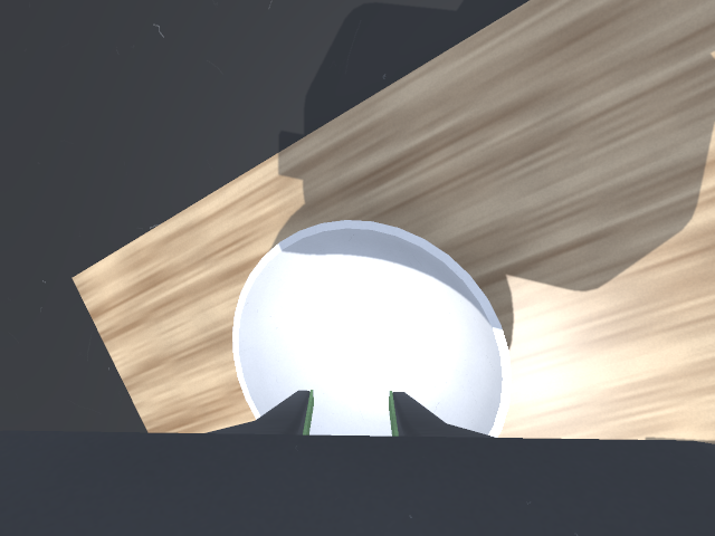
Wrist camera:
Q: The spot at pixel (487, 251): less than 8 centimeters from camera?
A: nope
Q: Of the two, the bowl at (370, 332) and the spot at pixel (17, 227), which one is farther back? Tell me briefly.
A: The spot at pixel (17, 227).
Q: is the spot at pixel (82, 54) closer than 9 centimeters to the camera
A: nope
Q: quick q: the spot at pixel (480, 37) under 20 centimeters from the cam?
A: yep
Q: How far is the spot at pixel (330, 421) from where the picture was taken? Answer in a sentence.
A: It's about 20.1 centimeters away.
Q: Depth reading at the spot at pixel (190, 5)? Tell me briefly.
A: Looks like 19.7 centimeters.
